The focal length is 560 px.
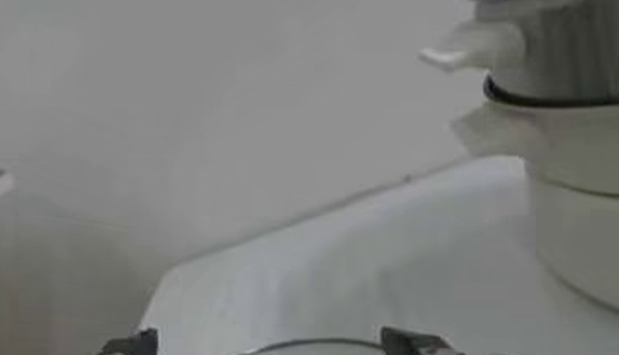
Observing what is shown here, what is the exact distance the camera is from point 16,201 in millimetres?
724

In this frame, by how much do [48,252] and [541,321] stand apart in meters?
0.631

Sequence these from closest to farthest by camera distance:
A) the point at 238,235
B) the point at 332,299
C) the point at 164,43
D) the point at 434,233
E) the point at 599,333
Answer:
the point at 599,333, the point at 332,299, the point at 434,233, the point at 164,43, the point at 238,235

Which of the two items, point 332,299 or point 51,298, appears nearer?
point 332,299

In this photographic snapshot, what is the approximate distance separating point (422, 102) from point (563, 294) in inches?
13.77

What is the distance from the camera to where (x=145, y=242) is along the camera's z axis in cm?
74.7

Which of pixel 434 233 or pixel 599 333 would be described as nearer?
pixel 599 333

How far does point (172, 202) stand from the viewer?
73.4 cm

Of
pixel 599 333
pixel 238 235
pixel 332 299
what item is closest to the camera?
pixel 599 333

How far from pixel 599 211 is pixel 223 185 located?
478 millimetres

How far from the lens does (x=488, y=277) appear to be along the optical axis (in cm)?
46.9

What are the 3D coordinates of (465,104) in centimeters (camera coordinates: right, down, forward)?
(18.7, -8.8, 71.7)

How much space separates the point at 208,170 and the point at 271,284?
0.203 m

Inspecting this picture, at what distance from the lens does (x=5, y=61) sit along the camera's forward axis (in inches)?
26.65

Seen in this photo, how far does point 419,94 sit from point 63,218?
19.53 inches

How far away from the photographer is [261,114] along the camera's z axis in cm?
70.9

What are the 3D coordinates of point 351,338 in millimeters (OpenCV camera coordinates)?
(32, 129, 446)

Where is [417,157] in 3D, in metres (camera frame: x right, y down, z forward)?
(0.134, -0.025, 0.733)

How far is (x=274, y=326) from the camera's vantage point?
504 millimetres

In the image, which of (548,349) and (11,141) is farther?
(11,141)

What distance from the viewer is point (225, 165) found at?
724 mm

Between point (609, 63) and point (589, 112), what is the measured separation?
2.7cm

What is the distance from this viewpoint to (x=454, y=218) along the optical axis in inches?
23.30
